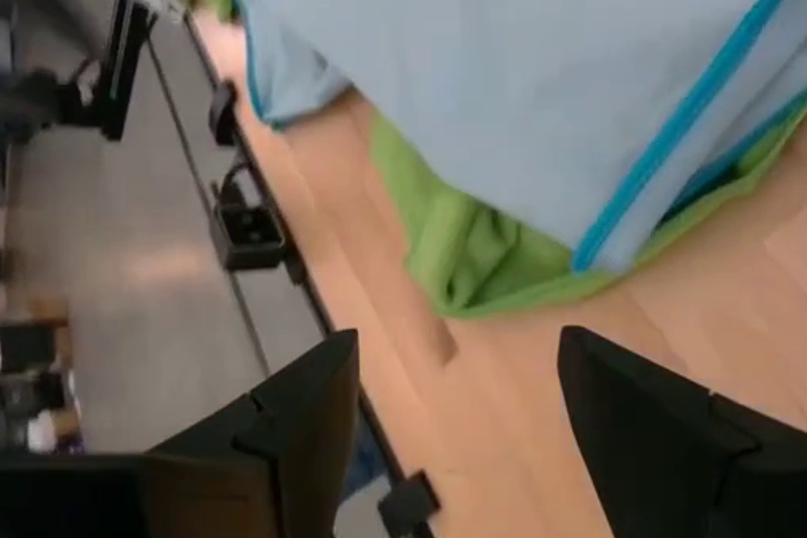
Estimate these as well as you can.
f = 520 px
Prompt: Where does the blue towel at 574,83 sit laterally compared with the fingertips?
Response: right by 0.047 m

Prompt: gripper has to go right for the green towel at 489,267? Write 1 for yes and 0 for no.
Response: 1

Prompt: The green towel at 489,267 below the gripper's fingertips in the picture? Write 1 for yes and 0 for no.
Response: 0

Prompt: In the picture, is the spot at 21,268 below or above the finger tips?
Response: above

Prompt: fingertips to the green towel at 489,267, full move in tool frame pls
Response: right by 0.026 m, then down by 0.029 m, then forward by 0.122 m

